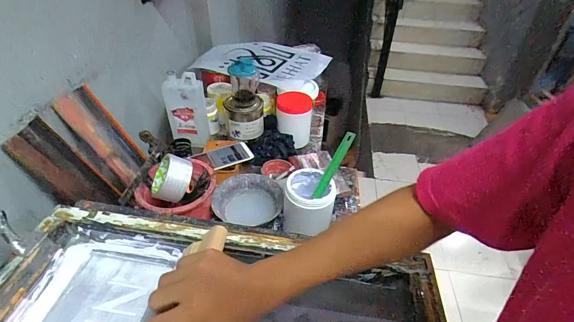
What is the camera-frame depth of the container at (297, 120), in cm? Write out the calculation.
Opposite edges: (300, 92), (294, 148)
Physical size across the line of sight ~ 16.6 cm
Size in pixels = sqrt((300 - 294)**2 + (148 - 92)**2) = 56 px
Focal length ~ 320 px
Depth = focal length * physical size / size in pixels = 320 * 16.6 / 56 = 94.9 cm
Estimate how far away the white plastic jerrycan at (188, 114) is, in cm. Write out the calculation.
Opposite edges: (184, 71), (197, 147)
Physical size across the line of sight ~ 21.8 cm
Size in pixels = sqrt((197 - 184)**2 + (147 - 71)**2) = 77 px
Depth = focal length * physical size / size in pixels = 320 * 21.8 / 77 = 90.6 cm
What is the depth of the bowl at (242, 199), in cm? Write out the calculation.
Opposite edges: (211, 199), (283, 199)
Physical size across the line of sight ~ 16.3 cm
Size in pixels = 283 - 211 = 72 px
Depth = focal length * physical size / size in pixels = 320 * 16.3 / 72 = 72.4 cm
